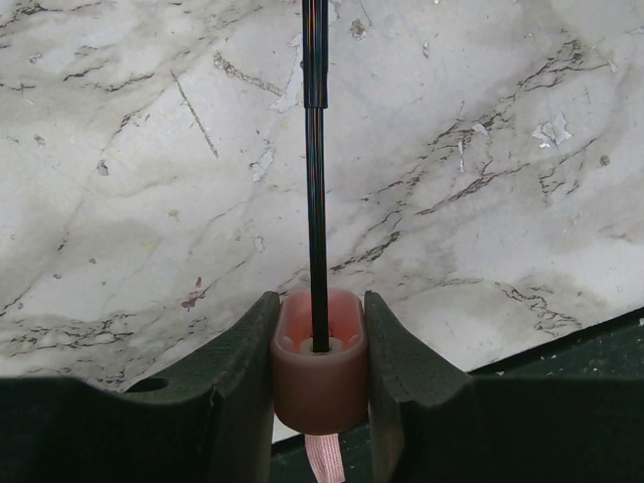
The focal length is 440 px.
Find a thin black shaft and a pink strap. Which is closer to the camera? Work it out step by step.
Thin black shaft: pixel (314, 40), depth ≈ 11.8 cm
Pink strap: pixel (320, 445), depth ≈ 19.1 cm
Depths: 11.8 < 19.1
Closer: thin black shaft
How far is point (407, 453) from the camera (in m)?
0.056
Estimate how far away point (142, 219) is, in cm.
16.2
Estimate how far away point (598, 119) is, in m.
0.169
